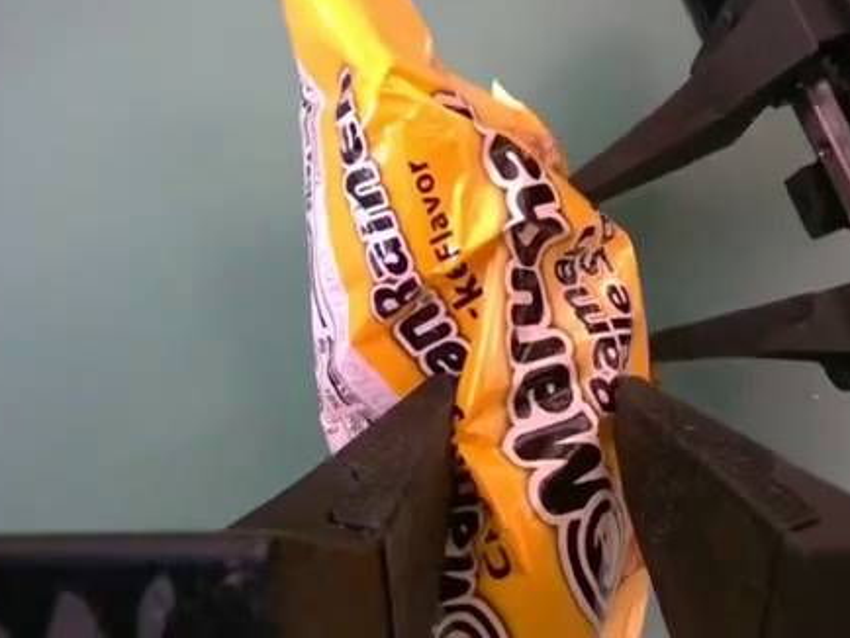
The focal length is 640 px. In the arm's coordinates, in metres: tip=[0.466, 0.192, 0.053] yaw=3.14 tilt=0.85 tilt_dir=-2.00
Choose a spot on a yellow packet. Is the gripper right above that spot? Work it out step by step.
Yellow packet: at (474, 306)
Going straight down, the gripper lands at: (538, 402)
Gap right in the image ≈ -0.015 m
Gap up in the image ≈ 0.014 m
Image right, in the arm's axes = (cos(yaw), sin(yaw)) = (cos(3.14), sin(3.14)) = (-1.000, 0.002)
Image up, in the arm's axes = (-sin(yaw), cos(yaw)) = (-0.002, -1.000)
Move = gap right × image right + gap up × image up = -0.015 × (-1.000, 0.002) + 0.014 × (-0.002, -1.000) = (0.015, -0.014) m
New position = tip + move = (0.466, 0.192) + (0.015, -0.014) = (0.481, 0.178) m
Distance to move = √(0.015² + (-0.014)²) = 0.021 m
Lined up (within 0.02 m)? 0.021 ≥ 0.02, so no
